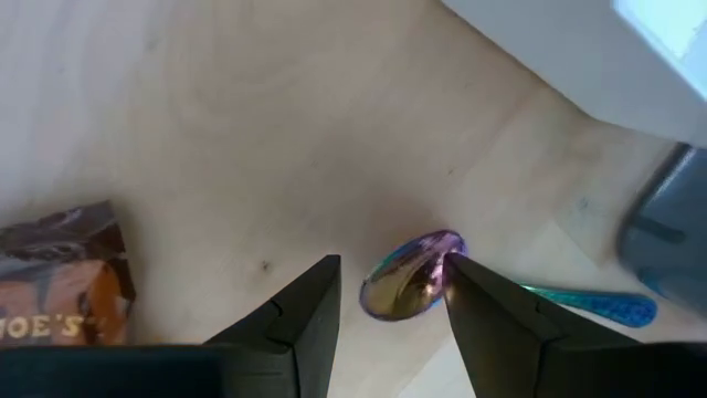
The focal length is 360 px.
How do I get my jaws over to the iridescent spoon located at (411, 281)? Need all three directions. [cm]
right 0.7; down 0.7; forward 0.2
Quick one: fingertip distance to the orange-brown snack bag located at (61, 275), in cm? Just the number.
8.1
